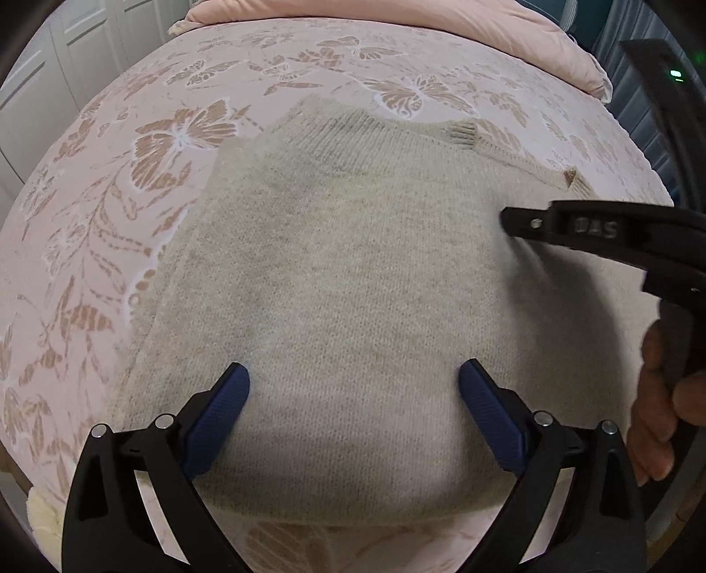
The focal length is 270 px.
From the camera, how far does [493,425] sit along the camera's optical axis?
76 millimetres

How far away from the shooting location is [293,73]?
0.856 feet

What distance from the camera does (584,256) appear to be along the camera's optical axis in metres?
0.16

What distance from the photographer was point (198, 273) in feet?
0.37

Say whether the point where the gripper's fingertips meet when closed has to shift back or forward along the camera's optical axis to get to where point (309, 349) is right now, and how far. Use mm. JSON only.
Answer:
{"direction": "back", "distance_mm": 19}

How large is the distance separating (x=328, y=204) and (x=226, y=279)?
6.6 cm

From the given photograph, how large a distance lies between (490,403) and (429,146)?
0.17 m

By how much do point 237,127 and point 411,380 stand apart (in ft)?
0.81

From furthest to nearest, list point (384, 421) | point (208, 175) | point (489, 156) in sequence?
point (489, 156)
point (208, 175)
point (384, 421)

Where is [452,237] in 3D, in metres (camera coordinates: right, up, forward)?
(0.054, 0.026, 0.139)

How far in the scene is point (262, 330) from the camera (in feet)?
0.37

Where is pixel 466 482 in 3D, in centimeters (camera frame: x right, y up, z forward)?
(5.2, -9.0, 9.2)

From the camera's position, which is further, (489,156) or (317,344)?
(489,156)

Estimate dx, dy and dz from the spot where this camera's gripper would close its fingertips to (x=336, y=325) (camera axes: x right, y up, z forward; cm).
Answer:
(-0.6, 1.8, -1.5)

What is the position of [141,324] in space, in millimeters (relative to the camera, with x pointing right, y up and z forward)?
(-100, -18, 100)

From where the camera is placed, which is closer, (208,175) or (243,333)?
(243,333)

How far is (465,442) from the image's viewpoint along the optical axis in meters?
0.10

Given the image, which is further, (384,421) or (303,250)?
(303,250)

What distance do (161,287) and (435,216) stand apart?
0.15m

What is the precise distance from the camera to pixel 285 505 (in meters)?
0.08

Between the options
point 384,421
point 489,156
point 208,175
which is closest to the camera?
point 384,421

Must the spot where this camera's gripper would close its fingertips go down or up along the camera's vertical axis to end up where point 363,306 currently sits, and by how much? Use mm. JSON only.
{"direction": "up", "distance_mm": 26}

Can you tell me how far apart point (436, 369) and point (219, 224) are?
124 millimetres

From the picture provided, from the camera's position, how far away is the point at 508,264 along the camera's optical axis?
14.0 centimetres

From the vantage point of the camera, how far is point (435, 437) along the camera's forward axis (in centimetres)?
10.0

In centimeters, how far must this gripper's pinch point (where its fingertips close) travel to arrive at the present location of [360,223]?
6.8

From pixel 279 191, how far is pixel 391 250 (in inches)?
2.64
